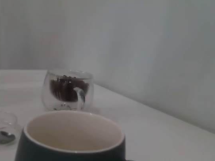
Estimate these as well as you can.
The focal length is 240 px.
Q1. How much farther from the camera is the spot at column 88, row 64 than the spot at column 206, row 48?
A1. About 25.3 cm.

Q2. Need depth of the spot at column 2, row 87 from the camera.
A2. It's 58.0 cm away.

Q3. Looking at this photo, would you say the spot at column 13, row 63 is nearer to the camera than the spot at column 54, row 6? (yes/no)
A3. no

Q4. For the spot at column 185, row 155 and the spot at column 107, row 45, which is farther from the camera?
A4. Looks like the spot at column 107, row 45.

Q5. Length of the straight line joining the spot at column 54, row 6 and the spot at column 107, row 45?
A5. Estimated: 27.2 cm.

